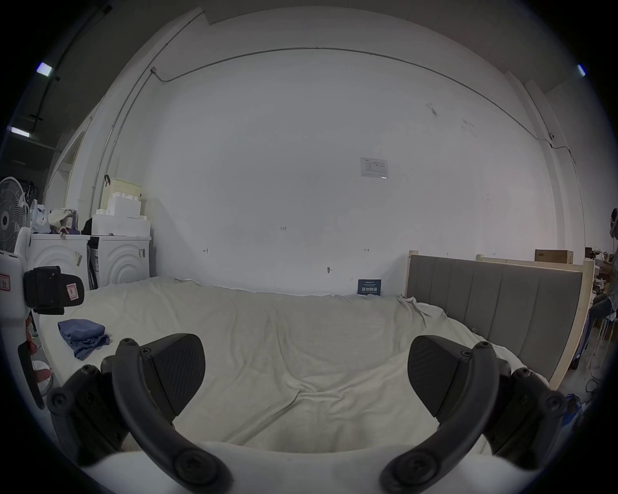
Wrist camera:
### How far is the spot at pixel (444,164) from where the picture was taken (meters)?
Estimated at 1.25 metres.

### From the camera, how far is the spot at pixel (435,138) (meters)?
Roughly 1.25 metres from the viewpoint.

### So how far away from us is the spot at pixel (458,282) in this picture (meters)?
0.63 metres, roughly.

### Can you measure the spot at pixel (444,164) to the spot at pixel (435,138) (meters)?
Just about 0.28 metres.

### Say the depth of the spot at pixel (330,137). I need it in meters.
Roughly 1.28 metres from the viewpoint.

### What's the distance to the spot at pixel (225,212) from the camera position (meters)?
Close to 1.32 metres.

